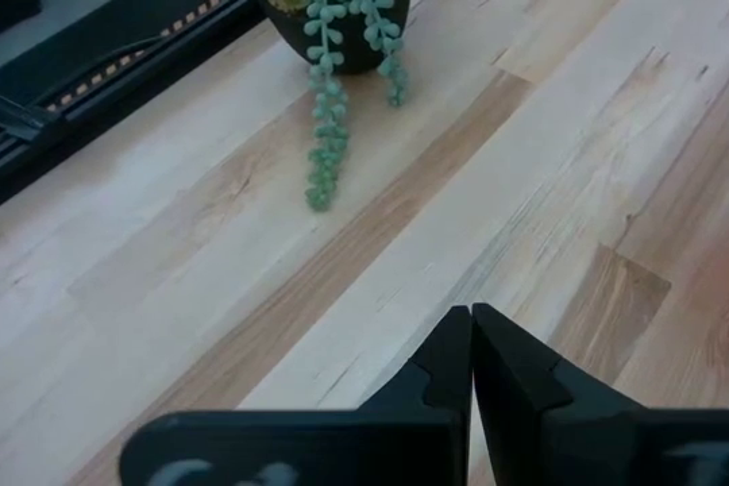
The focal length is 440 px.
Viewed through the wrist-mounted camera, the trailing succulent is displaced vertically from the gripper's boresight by 8.8 centimetres up.
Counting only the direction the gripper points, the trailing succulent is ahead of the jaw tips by 19.2 centimetres.
